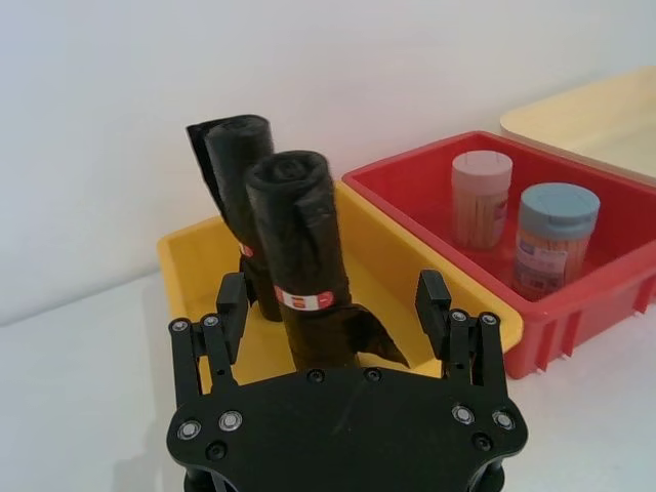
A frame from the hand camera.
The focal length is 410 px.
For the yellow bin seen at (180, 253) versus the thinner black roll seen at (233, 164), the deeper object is the yellow bin.
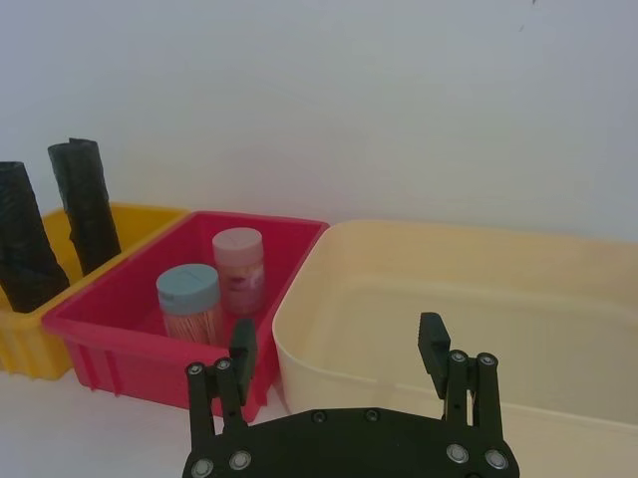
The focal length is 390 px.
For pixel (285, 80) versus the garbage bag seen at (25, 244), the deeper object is pixel (285, 80).
